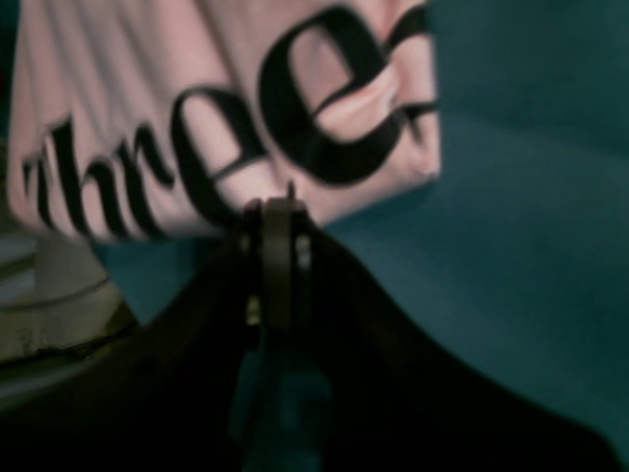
Distance between the surface at (593, 84) and the surface at (576, 179) please
I need it in cm. 1.9 centimeters
What is the depth value of the surface at (525, 115) in cm? 8.8 centimeters
From where this photo was taken, how far away is the surface at (576, 179) in cm? 8.2 centimeters
For the log: distance between the surface at (590, 167) and the surface at (525, 115) in cm? 1.8 centimeters
Less than 20 centimeters between the lens and the surface at (599, 168)? yes
